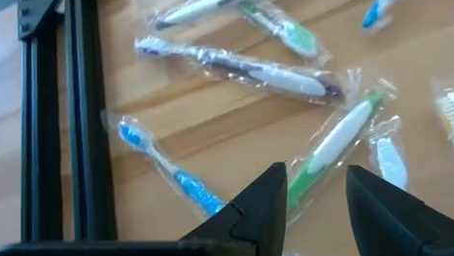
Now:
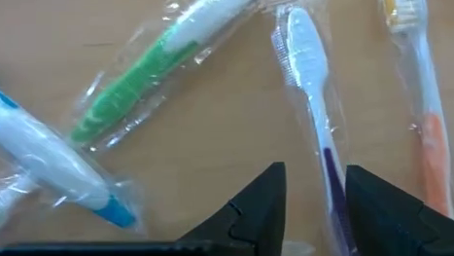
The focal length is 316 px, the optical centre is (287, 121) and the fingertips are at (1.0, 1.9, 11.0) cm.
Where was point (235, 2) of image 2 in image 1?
[345, 138]
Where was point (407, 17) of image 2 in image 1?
out of view
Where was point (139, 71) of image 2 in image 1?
[294, 187]
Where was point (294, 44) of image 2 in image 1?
[382, 162]
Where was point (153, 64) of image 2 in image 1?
[302, 182]
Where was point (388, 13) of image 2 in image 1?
[448, 132]
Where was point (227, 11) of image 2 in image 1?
[341, 144]
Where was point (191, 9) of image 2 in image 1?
[320, 145]
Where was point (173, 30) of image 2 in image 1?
[312, 160]
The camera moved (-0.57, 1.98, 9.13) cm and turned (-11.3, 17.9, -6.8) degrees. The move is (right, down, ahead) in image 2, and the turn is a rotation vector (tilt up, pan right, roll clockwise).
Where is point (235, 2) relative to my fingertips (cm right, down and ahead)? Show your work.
In image 1: (345, 138)
Lens distortion: small
With the camera's turn undone = (345, 138) rotated by (11.3, -17.9, 6.8) degrees = (247, 76)
Disparity in y = 76 − 2 = 74 px
Pixels from centre = 76 − 121 = -45 px
Depth = (focal length × move down − pixels from centre × move ahead) / disparity = (316 × 1.98 − (-45) × 9.13) / 74 = (625.68 − (-410.85)) / 74 = 1036.53 / 74 = 14.0 cm
Right of the camera = (x − centre x) × depth / focal length = (235 − 287) × 14.0 / 316 = -2.3 cm
Down from the camera = (y − centre y) × depth / focal length = (2 − 121) × 14.0 / 316 = -5.3 cm
From the fingertips = (right, down, depth) − fingertips = (-2.3, -5.3, 14.0) − (1.0, 1.9, 11.0) = (-3.3, -7.2, 3.0) cm
Between the fingers? no
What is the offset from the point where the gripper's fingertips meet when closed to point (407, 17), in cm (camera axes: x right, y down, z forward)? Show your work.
In image 1: out of view, so can't triangulate
Estimated depth ≈ 14.1 cm
Right of the camera = (x − centre x) × depth / focal length = (407 − 287) × 14.1 / 316 = 5.4 cm
Down from the camera = (y − centre y) × depth / focal length = (17 − 121) × 14.1 / 316 = -4.6 cm
From the fingertips = (right, down, depth) − fingertips = (5.4, -4.6, 14.1) − (1.0, 1.9, 11.0) = (4.4, -6.5, 3.1) cm
Between the fingers? no
